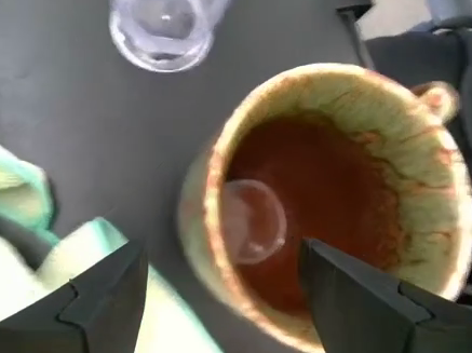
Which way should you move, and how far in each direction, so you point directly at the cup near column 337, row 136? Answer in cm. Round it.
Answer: 6cm to the right, 3cm up
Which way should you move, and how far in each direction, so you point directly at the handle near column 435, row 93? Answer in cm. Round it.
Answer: 10cm to the right, 5cm up
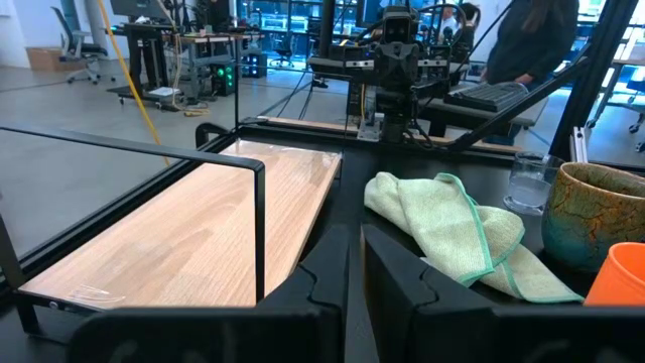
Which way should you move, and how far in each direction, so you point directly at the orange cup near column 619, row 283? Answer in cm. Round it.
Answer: 23cm to the right, 11cm down
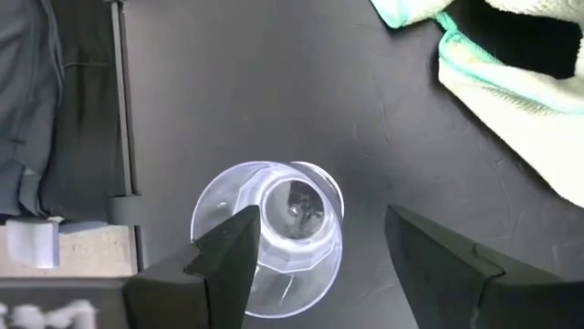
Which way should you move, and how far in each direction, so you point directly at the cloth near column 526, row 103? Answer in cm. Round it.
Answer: 12cm to the right, 3cm up
